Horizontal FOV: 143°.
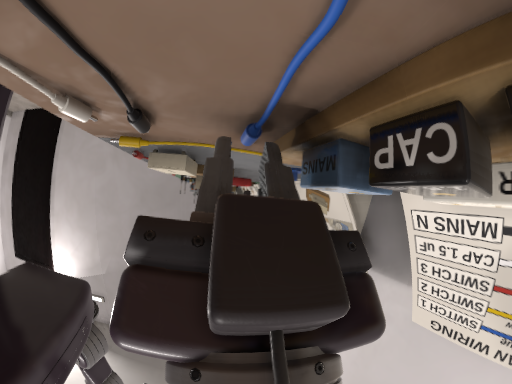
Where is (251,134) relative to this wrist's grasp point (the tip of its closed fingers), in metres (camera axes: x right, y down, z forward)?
(0.005, -0.012, -0.014)

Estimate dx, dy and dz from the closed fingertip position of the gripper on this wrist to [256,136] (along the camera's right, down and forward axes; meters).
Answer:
(0.008, -0.011, -0.013)

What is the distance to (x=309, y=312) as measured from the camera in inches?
1.40

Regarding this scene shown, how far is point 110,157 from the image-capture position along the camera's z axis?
181.9 centimetres

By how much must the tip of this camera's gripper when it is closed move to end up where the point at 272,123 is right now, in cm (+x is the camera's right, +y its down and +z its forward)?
(2.0, -2.0, -1.6)

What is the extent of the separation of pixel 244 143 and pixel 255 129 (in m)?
0.032

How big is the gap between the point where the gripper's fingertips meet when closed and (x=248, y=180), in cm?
49.3

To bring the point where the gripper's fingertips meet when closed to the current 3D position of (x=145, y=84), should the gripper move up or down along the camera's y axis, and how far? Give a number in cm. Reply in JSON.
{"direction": "up", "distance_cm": 2.8}

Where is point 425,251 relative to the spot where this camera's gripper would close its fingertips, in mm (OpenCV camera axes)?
(245, 112, 54)

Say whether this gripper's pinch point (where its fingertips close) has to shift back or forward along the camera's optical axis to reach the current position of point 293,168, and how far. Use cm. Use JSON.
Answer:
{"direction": "forward", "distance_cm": 17.8}

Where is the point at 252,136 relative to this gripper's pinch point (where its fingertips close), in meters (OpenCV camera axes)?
(0.005, -0.011, -0.014)

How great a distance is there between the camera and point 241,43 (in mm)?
58

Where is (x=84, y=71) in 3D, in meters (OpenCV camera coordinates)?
(-0.085, -0.060, 0.063)

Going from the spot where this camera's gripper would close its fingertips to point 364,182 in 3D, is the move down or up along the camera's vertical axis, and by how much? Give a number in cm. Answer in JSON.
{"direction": "down", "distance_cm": 2.3}

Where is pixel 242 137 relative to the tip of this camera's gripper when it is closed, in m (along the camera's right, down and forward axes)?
(-0.003, -0.014, 0.001)

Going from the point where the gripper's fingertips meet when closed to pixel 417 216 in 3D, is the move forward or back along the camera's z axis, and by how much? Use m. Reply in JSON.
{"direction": "forward", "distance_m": 0.056}

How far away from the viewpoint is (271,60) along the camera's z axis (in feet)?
0.221

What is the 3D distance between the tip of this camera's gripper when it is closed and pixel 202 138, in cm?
6.8
